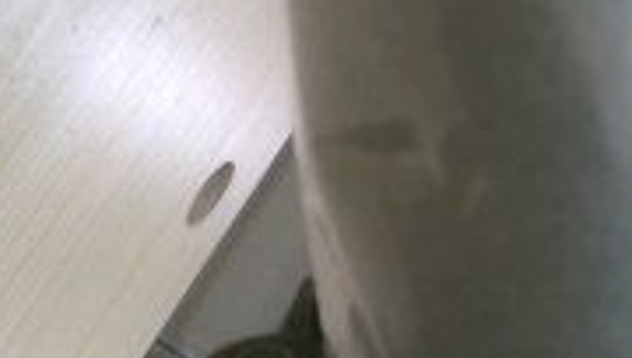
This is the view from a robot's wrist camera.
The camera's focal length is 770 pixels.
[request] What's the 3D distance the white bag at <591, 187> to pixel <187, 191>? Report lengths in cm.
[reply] My estimate is 44.7 cm.
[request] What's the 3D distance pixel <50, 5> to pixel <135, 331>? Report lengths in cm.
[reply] My estimate is 32.9 cm.
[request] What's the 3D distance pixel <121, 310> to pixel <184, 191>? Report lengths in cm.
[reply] My estimate is 8.9 cm.
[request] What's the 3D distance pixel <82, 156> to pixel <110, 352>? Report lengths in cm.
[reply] My estimate is 22.8 cm.
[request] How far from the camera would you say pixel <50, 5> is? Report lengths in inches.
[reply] Roughly 10.7 in from the viewpoint.
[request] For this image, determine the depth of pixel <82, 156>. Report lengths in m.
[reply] Estimated at 0.349 m.
